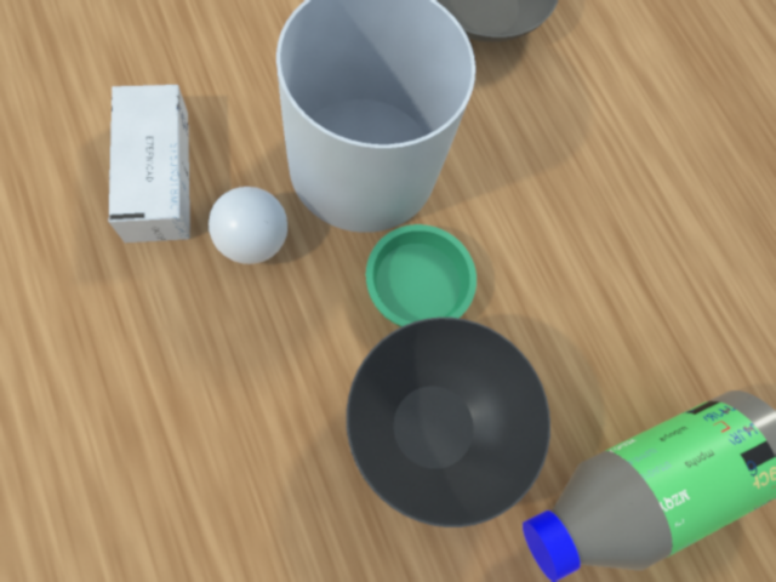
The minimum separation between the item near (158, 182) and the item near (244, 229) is 1.4 centimetres.
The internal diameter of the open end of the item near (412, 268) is 5.6 centimetres.
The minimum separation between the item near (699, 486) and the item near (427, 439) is 1.4 centimetres.
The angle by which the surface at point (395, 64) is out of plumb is 1 deg.
